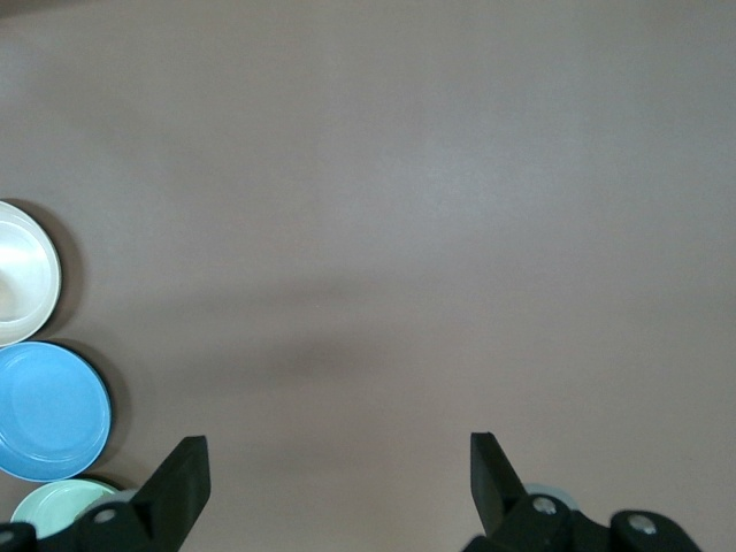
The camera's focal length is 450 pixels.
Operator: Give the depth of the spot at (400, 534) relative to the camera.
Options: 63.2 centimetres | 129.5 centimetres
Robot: 63.2 centimetres
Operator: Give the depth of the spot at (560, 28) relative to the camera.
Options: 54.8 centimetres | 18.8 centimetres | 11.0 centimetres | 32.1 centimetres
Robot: 54.8 centimetres
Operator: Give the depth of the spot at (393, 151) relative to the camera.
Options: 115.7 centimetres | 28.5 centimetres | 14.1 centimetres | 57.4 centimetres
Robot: 57.4 centimetres
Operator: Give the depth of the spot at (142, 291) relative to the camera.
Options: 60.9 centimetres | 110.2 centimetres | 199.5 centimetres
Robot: 60.9 centimetres
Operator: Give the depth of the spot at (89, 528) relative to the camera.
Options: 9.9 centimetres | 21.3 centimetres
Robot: 9.9 centimetres
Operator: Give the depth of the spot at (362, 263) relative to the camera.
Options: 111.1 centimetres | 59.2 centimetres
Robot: 59.2 centimetres
